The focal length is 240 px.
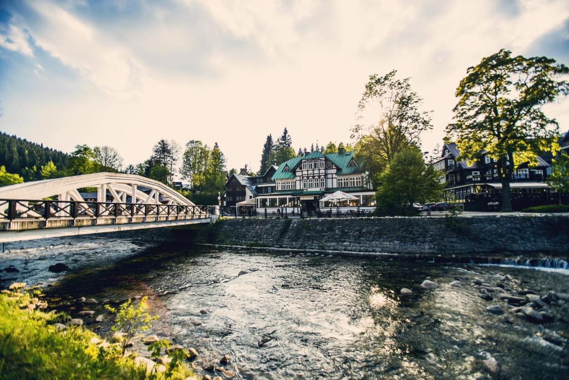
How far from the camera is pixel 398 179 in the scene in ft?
80.5

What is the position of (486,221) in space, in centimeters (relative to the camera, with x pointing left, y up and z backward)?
(-1548, -243, -1853)

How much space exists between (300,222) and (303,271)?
1003 centimetres

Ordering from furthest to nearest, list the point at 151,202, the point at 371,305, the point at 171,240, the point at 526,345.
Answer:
1. the point at 171,240
2. the point at 151,202
3. the point at 371,305
4. the point at 526,345

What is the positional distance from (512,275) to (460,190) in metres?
35.0

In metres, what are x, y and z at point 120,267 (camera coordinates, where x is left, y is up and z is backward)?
(11.10, -5.22, -16.34)

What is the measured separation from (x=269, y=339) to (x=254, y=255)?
1318 centimetres

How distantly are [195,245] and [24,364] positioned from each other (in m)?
23.5

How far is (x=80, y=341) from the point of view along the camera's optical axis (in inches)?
208

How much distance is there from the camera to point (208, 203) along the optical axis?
52.9 m

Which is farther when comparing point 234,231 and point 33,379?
point 234,231

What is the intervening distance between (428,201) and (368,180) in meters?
13.1

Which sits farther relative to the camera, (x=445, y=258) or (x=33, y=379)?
(x=445, y=258)

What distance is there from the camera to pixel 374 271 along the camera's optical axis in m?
14.1

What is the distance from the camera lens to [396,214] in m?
24.2

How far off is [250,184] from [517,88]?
46382mm

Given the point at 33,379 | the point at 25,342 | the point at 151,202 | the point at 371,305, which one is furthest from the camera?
the point at 151,202

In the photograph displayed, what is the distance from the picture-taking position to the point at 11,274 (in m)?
14.0

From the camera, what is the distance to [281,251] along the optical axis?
21.3 metres

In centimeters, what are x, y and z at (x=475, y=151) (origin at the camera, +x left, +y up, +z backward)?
(-2043, 416, -2589)

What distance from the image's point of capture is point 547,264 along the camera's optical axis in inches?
533

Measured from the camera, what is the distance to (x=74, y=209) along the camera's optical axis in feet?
40.3

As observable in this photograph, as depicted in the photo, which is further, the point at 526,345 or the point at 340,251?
the point at 340,251
